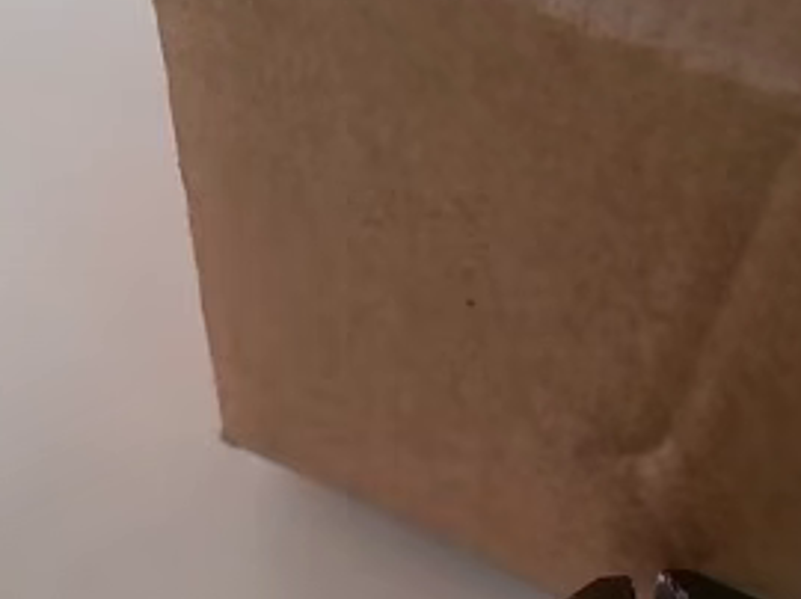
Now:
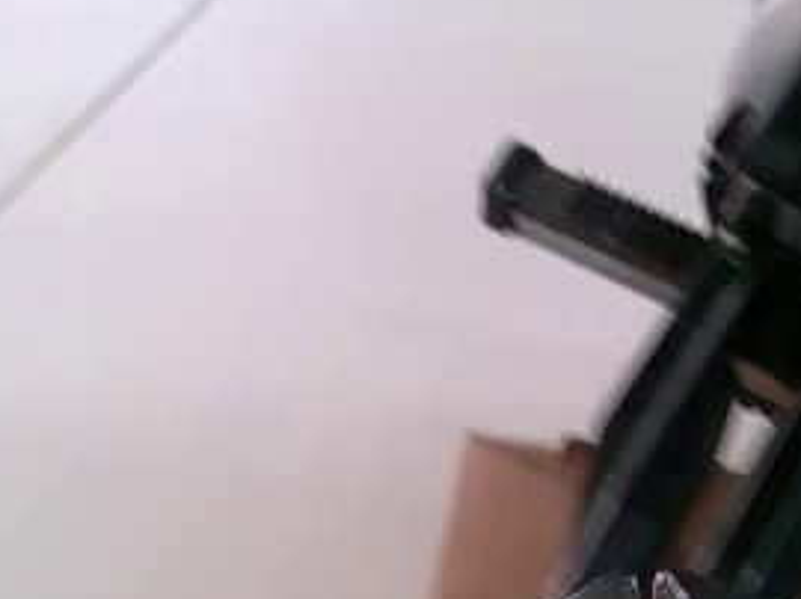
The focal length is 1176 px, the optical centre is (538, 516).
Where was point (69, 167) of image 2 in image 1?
out of view
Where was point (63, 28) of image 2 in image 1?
out of view
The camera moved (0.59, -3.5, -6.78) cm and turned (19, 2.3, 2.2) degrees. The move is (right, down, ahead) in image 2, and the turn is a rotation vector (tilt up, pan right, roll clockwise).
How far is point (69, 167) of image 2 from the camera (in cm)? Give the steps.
In image 1: out of view, so can't triangulate
Depth by eye ≈ 35.0 cm
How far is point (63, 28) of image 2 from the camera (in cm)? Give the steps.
In image 1: out of view, so can't triangulate
Depth by eye ≈ 40.3 cm
